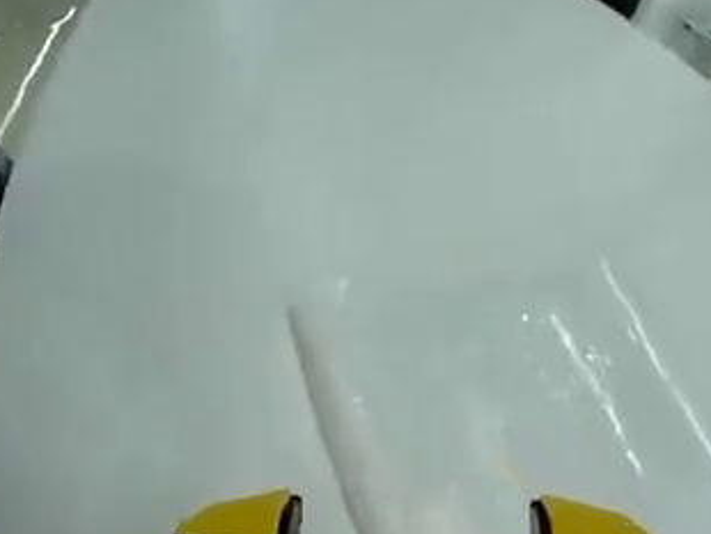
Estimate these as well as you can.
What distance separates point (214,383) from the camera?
19.4 centimetres
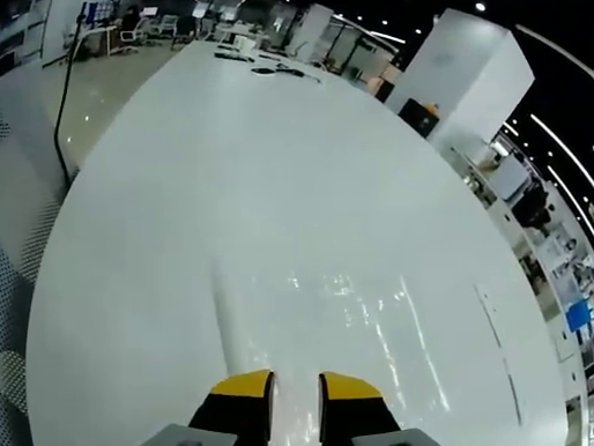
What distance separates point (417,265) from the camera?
30.1 centimetres
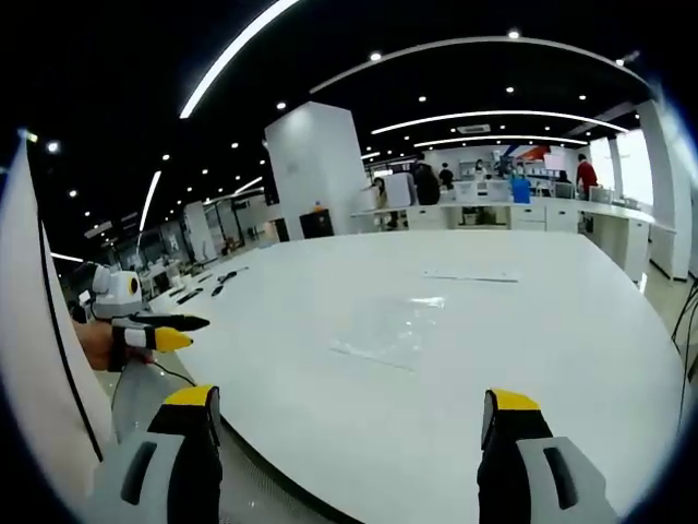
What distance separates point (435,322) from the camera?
42.1 centimetres
